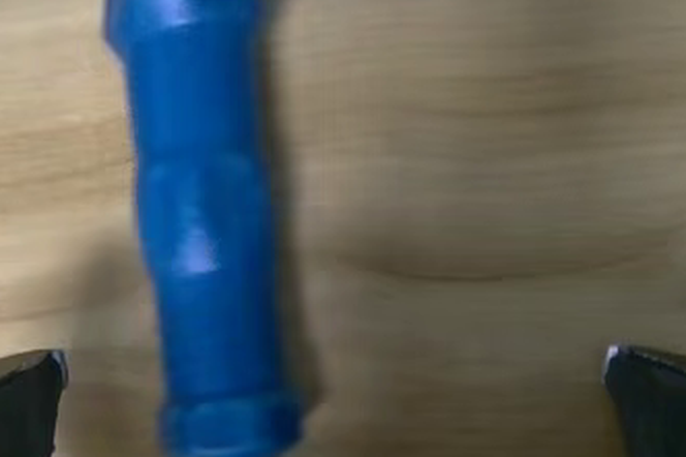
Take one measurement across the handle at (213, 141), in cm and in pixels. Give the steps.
Real span ≈ 1.7 cm
Opposite edges: (136, 149), (265, 136)
Span in pixels = √((265 - 136)² + (149 - 136)²) = 130 px
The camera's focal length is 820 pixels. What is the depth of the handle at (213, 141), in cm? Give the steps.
Depth = focal length × real span / span in pixels = 820 × 1.7 / 130 = 10.7 cm
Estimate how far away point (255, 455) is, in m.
0.100
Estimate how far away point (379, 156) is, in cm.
11.7
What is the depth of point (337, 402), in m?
0.112
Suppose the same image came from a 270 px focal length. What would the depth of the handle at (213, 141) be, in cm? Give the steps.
Depth = focal length × real span / span in pixels = 270 × 1.7 / 130 = 3.5 cm
